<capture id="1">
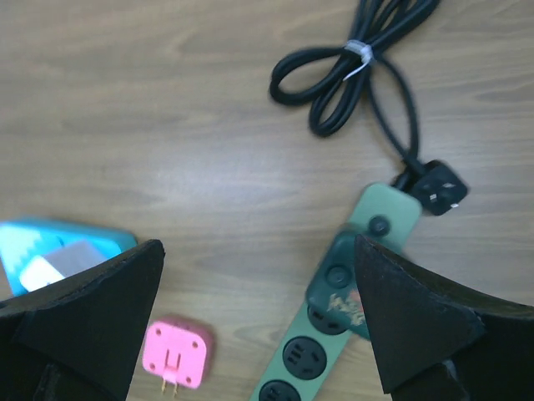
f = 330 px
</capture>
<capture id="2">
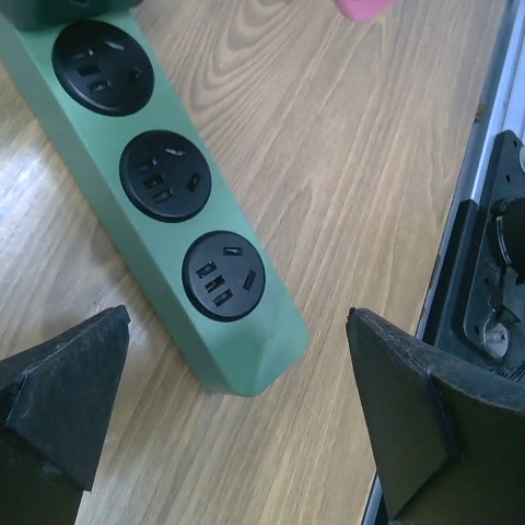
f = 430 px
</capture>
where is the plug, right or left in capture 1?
right
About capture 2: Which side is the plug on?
left
